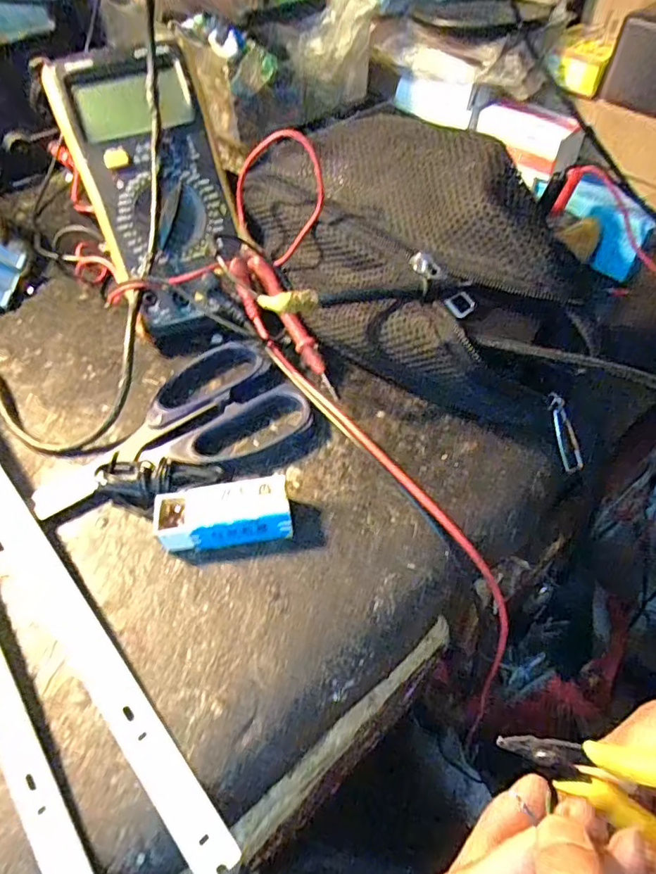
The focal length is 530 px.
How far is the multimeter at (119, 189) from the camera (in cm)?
31.2
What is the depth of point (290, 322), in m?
0.30
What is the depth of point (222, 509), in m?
0.24
